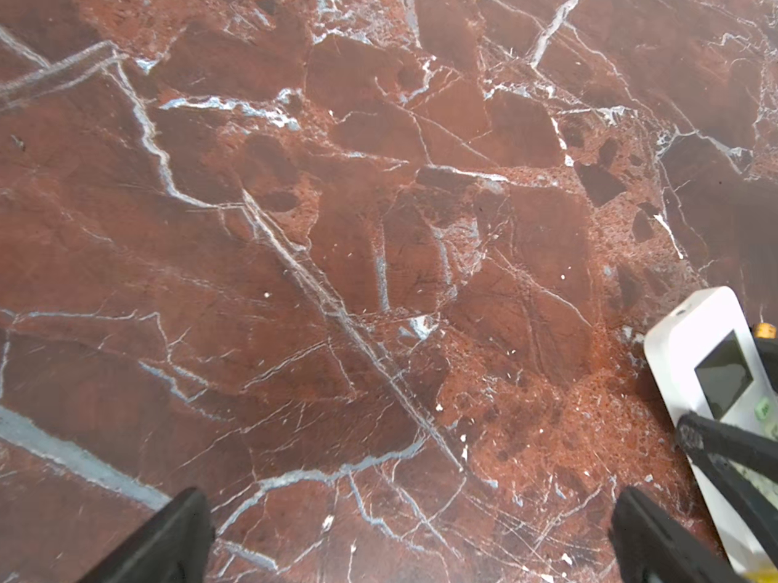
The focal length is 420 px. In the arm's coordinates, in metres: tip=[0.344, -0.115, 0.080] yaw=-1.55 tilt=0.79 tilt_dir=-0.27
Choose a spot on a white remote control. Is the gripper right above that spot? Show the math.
White remote control: at (699, 346)
Spot straight below the gripper: (355, 473)
Offset right in the picture ≈ 0.135 m
Offset up in the picture ≈ 0.044 m
Picture right, in the arm's axes = (cos(yaw), sin(yaw)) = (cos(-1.55), sin(-1.55)) = (0.021, -1.000)
Picture up, in the arm's axes = (-sin(yaw), cos(yaw)) = (1.000, 0.021)
Move = offset right × picture right + offset up × picture up = 0.135 × (0.021, -1.000) + 0.044 × (1.000, 0.021) = (0.047, -0.134) m
Target = tip + move = (0.344, -0.115) + (0.047, -0.134) = (0.391, -0.249) m
Length of the move = √(0.047² + (-0.134)²) = 0.142 m
Lined up (within 0.02 m)? 0.142 ≥ 0.02, so no
